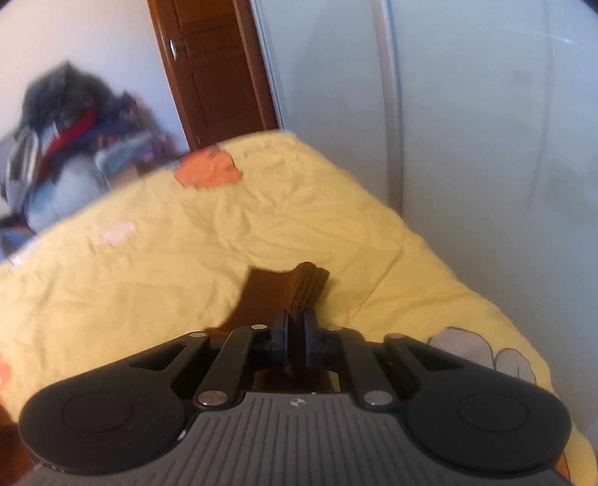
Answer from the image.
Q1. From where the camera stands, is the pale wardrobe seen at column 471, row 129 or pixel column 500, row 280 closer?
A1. That's the pale wardrobe seen at column 471, row 129.

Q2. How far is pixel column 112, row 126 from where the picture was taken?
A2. It's 144.9 cm away.

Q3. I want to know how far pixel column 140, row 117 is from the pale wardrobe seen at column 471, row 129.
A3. Best guess: 203.6 cm.

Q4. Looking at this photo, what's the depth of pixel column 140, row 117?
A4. Depth: 164.9 cm.

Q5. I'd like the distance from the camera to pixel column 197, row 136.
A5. It's 208.0 cm away.

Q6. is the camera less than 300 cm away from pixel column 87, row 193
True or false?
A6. True

